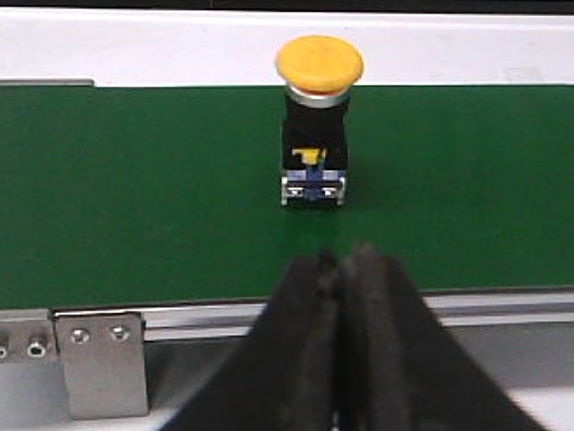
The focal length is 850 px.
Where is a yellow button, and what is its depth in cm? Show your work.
Location: (313, 63)
Edge pixels: (277, 64), (362, 64)
Size in pixels = 362 - 277 = 85 px
Real size ~ 3.6 cm
Depth = focal length * real size / size in pixels = 850 * 3.6 / 85 = 36.0 cm
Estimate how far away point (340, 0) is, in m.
0.671
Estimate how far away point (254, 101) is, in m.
0.458
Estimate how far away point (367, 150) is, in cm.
43.3
